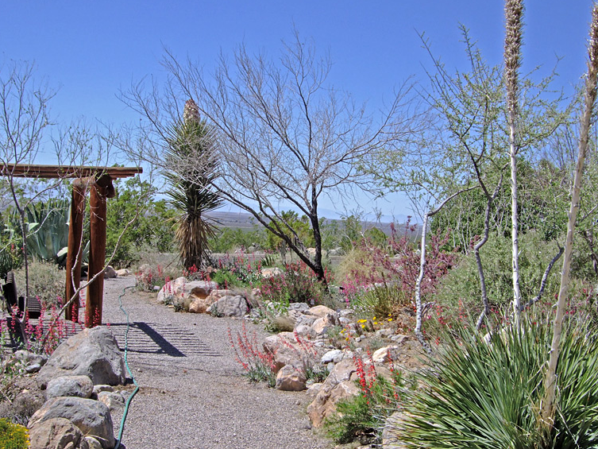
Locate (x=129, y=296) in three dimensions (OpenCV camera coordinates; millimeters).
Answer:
(-3975, 1668, 14895)

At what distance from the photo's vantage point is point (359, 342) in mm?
8810

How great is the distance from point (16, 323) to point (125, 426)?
3353 mm

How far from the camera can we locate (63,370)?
21.6 feet

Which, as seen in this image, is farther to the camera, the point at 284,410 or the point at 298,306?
the point at 298,306

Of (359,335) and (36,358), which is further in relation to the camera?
(359,335)

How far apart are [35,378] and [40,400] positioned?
75 centimetres

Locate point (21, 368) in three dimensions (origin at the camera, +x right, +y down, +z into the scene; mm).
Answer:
(-2836, 1465, 6518)

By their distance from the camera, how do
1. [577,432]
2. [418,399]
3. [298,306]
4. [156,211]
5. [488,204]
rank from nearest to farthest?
[577,432] < [418,399] < [488,204] < [298,306] < [156,211]

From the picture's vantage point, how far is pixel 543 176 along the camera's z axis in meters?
9.51

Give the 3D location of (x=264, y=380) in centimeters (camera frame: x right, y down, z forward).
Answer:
(-41, 184, 759)

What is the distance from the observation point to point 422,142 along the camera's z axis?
11.1m

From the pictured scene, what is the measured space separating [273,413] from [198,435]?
3.39 ft

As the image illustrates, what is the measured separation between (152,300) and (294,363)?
756 cm

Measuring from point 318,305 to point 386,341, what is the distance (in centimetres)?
388

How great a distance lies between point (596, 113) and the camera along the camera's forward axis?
23.3 ft

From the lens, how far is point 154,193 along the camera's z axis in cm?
1156

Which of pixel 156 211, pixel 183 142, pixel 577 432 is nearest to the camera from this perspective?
pixel 577 432

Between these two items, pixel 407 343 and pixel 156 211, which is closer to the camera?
pixel 407 343

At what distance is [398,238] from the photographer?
11.5 m

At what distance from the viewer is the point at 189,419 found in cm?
598

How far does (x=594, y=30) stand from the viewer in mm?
2980

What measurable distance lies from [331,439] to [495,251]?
411 cm
